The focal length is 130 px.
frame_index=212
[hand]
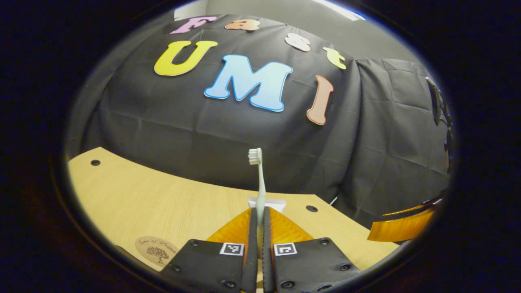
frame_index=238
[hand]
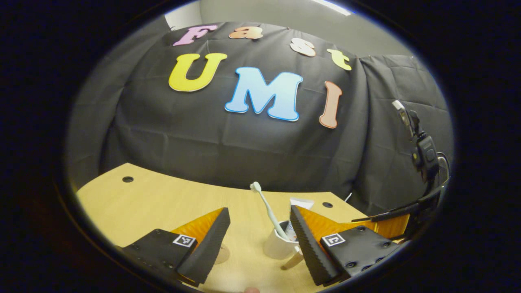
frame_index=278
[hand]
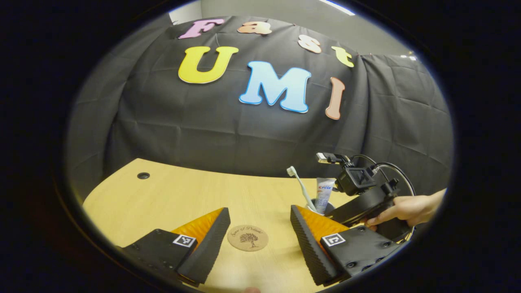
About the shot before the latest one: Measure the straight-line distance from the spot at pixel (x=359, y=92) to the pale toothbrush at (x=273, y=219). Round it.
46 inches.
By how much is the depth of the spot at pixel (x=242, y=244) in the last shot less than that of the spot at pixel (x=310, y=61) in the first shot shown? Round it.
16 inches.
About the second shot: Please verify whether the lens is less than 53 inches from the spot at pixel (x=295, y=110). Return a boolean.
True
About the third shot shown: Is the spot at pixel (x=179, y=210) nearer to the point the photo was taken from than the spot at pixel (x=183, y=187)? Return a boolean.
True
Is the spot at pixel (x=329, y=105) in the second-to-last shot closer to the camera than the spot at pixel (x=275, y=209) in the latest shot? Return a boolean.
False
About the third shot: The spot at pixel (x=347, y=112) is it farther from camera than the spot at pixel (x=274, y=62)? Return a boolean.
True
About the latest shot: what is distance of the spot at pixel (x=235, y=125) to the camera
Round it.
27 inches.
